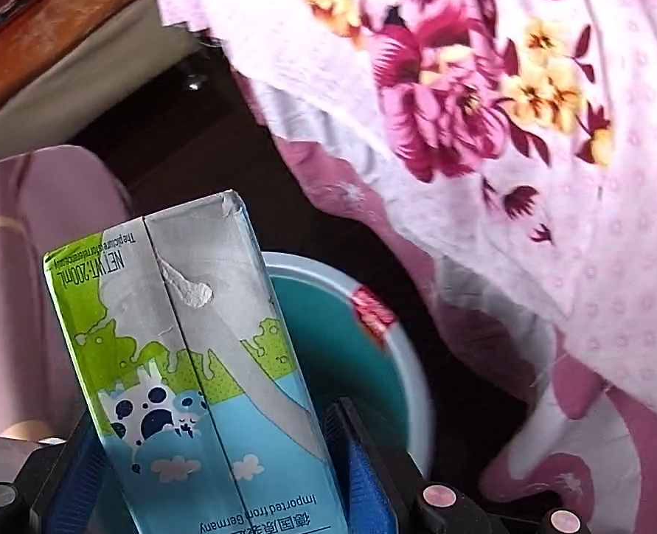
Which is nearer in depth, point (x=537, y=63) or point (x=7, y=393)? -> Of point (x=537, y=63) and point (x=7, y=393), the shallower in depth is point (x=537, y=63).
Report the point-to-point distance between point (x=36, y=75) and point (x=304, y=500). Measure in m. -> The estimated distance from point (x=304, y=500) to point (x=36, y=75) is 1.126 m.
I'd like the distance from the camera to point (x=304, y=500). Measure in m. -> Point (x=304, y=500) sits 0.095 m from the camera.
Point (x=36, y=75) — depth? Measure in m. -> The camera's distance to point (x=36, y=75) comes out to 0.842 m.
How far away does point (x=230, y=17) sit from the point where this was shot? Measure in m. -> The camera's distance to point (x=230, y=17) comes out to 0.407 m.
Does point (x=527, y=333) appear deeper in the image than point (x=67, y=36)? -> no
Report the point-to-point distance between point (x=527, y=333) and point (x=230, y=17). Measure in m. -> Point (x=527, y=333) and point (x=230, y=17) sit about 0.398 m from each other.
